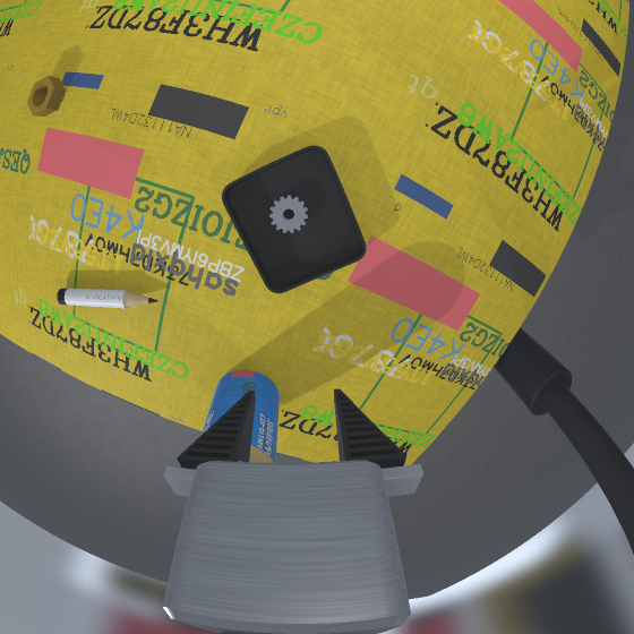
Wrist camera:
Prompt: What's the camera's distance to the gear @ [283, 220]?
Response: 244 millimeters

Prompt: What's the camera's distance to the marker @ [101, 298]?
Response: 258 millimeters

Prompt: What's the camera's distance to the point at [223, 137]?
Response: 221 millimeters

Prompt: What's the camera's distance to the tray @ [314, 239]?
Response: 264 millimeters

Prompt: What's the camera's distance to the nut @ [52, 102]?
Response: 165 millimeters

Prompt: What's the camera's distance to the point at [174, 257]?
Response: 265 millimeters

